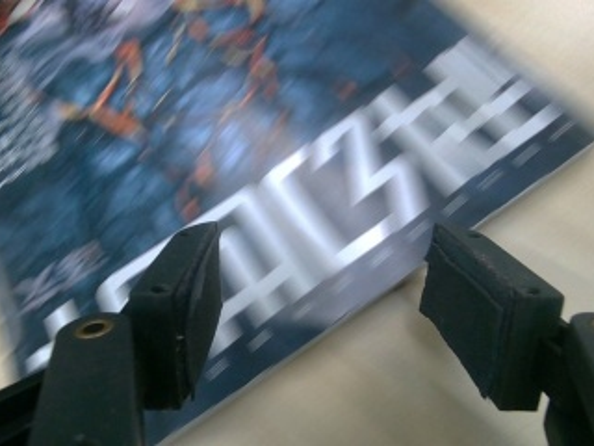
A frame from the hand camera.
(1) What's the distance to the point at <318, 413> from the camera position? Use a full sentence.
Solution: Along the camera's viewing axis, the point at <318, 413> is 12.2 centimetres out.
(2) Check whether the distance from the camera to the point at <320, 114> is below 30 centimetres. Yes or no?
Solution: yes
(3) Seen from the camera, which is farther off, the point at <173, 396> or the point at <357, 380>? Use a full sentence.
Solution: Between the point at <173, 396> and the point at <357, 380>, the more distant from the lens is the point at <357, 380>.
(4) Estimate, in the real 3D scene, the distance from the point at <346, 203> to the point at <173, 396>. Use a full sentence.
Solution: The real-world distance between the point at <346, 203> and the point at <173, 396> is approximately 8.8 centimetres.
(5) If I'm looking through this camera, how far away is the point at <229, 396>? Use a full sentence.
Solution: From the lens, the point at <229, 396> is about 12.4 centimetres away.
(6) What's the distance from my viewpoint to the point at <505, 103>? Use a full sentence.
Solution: The point at <505, 103> is at a depth of 14.2 centimetres.
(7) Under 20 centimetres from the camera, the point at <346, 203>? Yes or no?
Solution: yes
